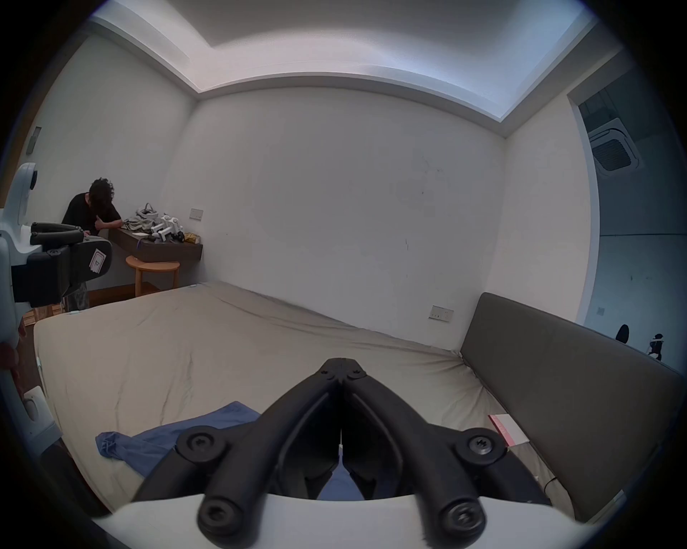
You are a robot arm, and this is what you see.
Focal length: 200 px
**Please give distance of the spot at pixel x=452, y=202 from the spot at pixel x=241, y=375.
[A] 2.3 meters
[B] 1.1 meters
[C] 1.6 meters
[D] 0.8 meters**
C

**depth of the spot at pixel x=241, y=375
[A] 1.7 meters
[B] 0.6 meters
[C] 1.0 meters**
B

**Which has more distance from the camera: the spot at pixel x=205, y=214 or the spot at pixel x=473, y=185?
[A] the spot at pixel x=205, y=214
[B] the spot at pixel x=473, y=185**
A

